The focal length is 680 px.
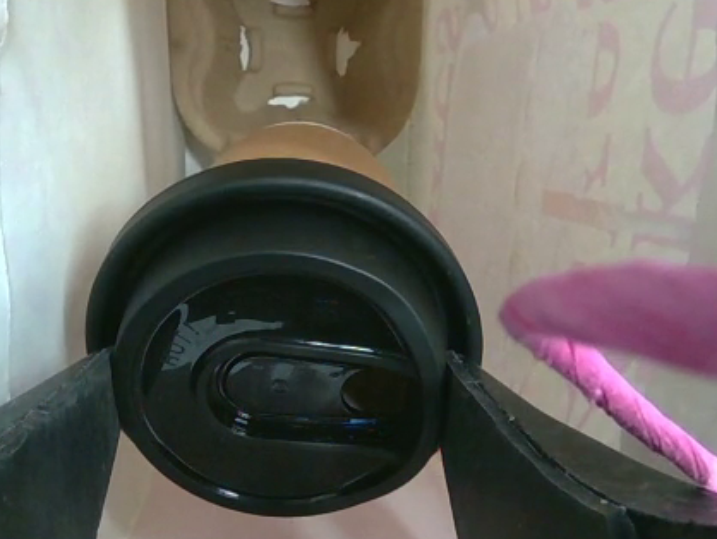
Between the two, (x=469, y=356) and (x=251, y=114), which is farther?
(x=251, y=114)

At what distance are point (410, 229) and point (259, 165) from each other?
0.032 metres

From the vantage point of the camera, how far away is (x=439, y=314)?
141 millimetres

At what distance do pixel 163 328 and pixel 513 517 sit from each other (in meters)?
0.074

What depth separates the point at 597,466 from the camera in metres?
0.087

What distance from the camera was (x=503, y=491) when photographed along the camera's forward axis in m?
0.101

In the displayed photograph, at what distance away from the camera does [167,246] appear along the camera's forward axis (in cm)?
13.3

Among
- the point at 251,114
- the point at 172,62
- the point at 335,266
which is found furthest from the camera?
the point at 251,114

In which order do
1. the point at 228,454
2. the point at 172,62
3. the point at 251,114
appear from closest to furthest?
the point at 228,454 < the point at 172,62 < the point at 251,114

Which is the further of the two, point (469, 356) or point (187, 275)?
point (469, 356)

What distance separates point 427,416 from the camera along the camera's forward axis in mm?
138

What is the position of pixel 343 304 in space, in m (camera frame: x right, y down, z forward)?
(-0.003, 0.007, 0.131)

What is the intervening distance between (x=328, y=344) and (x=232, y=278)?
0.076ft

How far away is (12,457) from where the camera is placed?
0.089 metres

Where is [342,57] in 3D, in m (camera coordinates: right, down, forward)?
(-0.008, -0.099, 0.317)

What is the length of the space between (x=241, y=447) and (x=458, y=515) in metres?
0.048

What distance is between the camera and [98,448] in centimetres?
12.6

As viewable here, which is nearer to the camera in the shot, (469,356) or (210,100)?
(469,356)

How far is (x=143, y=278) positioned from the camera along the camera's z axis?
134mm

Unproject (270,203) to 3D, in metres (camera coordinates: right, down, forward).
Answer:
(-0.017, -0.013, 0.132)

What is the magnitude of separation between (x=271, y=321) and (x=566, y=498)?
70 millimetres

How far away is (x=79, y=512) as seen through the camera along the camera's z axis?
116 millimetres

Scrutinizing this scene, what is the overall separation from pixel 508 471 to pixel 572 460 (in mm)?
12
